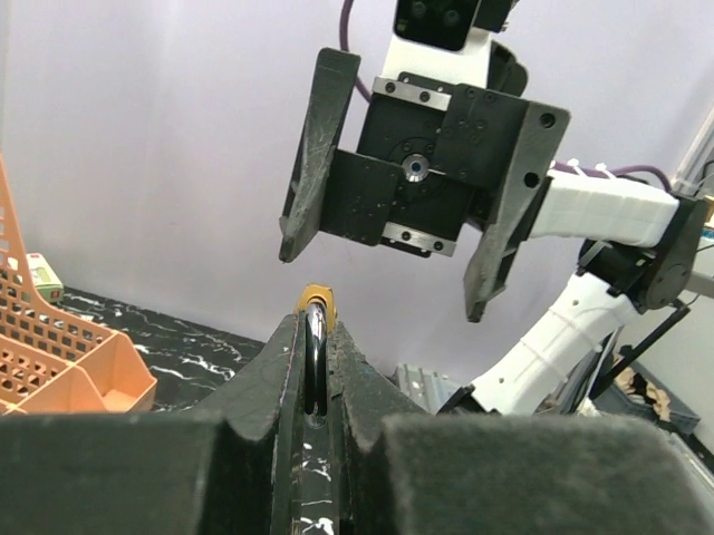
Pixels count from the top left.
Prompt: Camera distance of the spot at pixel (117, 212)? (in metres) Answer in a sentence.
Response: The depth is 0.779 m.

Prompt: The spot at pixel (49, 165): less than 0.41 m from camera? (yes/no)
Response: No

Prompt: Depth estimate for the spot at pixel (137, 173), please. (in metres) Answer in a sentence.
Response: I'd say 0.759 m.

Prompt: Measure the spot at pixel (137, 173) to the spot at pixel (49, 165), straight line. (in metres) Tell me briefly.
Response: 0.148 m

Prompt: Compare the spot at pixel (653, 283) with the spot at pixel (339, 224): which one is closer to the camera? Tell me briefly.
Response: The spot at pixel (339, 224), it seems.

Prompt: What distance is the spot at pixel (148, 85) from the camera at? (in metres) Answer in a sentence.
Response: It's roughly 0.715 m from the lens.

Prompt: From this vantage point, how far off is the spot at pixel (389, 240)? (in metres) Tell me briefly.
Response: 0.299 m from the camera.

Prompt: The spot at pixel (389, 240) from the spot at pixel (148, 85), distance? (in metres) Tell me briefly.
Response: Roughly 0.596 m.

